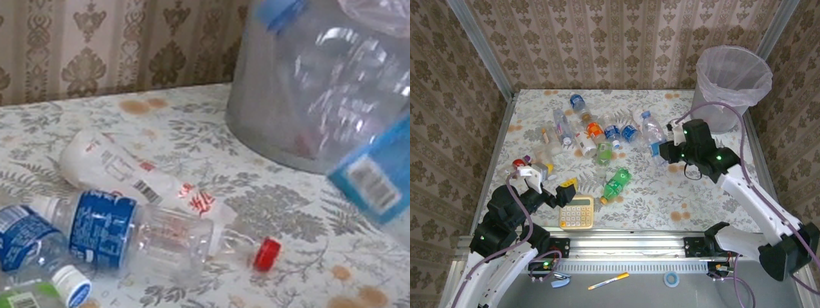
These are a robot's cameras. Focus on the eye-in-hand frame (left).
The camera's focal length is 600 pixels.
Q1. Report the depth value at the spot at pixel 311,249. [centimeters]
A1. Maybe 62.0 cm.

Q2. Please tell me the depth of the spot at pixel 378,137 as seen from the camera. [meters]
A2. Depth: 0.389 m.

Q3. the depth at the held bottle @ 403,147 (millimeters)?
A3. The depth is 377 mm.

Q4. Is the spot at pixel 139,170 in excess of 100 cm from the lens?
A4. No.

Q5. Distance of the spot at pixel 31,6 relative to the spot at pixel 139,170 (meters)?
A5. I'd say 0.265 m.

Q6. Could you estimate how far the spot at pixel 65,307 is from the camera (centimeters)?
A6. 40.4 cm or so.

